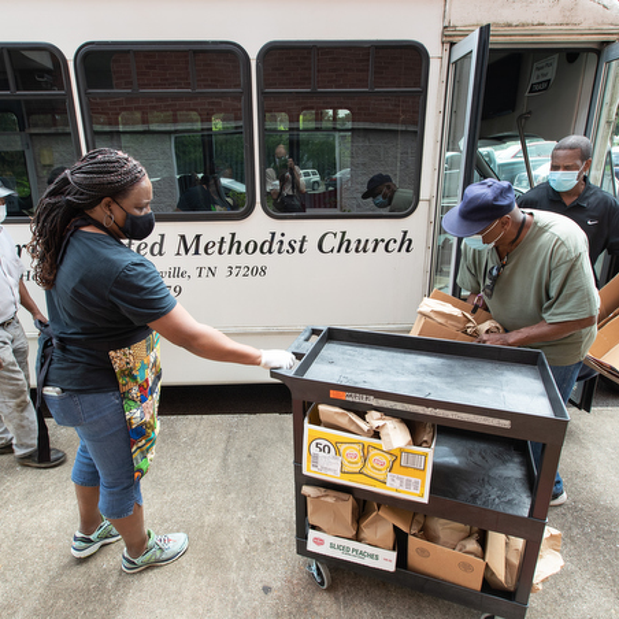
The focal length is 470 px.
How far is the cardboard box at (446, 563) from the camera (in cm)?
179.5
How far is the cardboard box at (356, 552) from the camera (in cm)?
190.3
